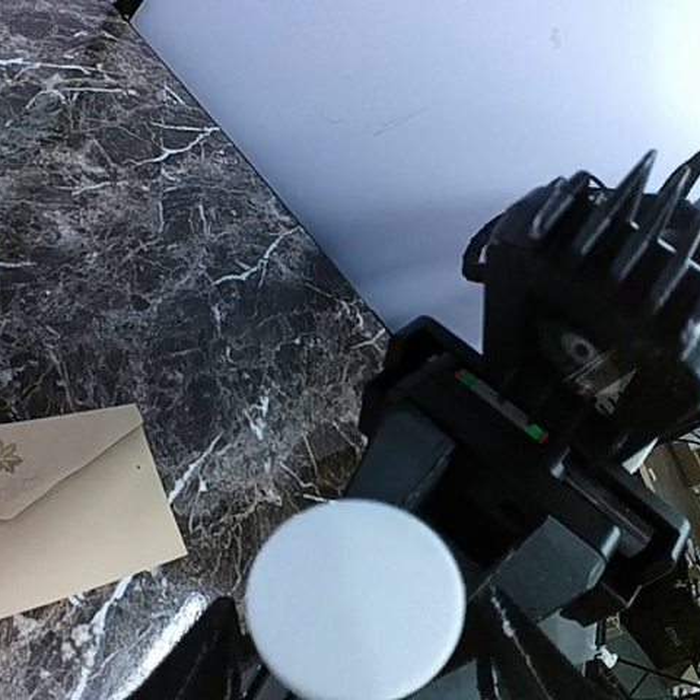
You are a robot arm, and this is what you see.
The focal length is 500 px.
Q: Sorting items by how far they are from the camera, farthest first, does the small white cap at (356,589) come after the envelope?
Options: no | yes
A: yes
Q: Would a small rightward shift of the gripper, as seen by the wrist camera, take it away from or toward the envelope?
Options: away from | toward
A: away from
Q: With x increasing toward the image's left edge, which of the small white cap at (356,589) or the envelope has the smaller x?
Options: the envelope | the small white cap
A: the small white cap
